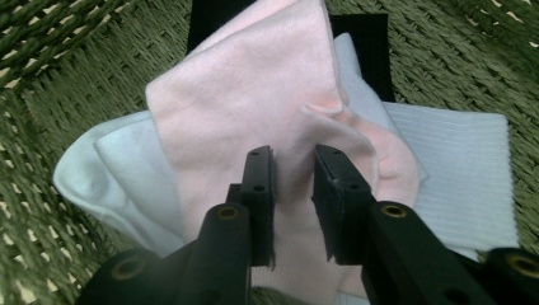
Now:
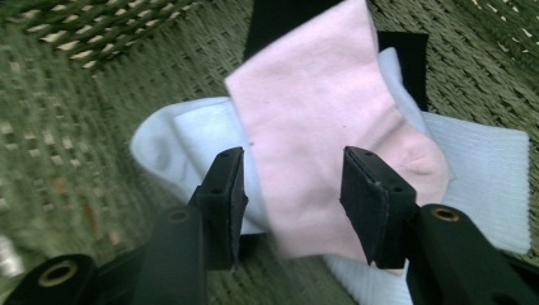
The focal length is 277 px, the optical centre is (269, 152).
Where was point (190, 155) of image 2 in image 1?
[119, 182]
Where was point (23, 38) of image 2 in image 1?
out of view
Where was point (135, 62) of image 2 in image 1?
[67, 77]
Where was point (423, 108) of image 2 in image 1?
[389, 98]
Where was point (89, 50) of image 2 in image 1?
[6, 67]
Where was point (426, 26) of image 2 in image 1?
[386, 5]
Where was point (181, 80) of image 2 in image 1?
[120, 92]
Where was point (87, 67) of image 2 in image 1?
[10, 88]
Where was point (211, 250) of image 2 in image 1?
on the gripper
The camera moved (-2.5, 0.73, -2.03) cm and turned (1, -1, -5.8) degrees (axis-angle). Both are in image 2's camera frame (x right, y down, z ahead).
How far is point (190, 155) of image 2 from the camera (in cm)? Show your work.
Same point in image 1: (119, 182)
Lens distortion: small
Without the rotation = (119, 182) rotated by (-1, 1, 5.8) degrees = (122, 172)
Shift in x = 122 - 190 = -68 px
Pixels from centre = 122 - 269 = -147 px
Depth = (focal length * move right - pixels from centre * move ahead) / shift = (277 * (-2.5) - (-147) * (-2.03)) / (-68) = (-692.5 - 298.41) / (-68) = -990.91 / (-68) = 14.6 cm
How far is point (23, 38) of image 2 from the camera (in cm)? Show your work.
Same point in image 1: out of view, so can't triangulate
Depth ~ 14.9 cm
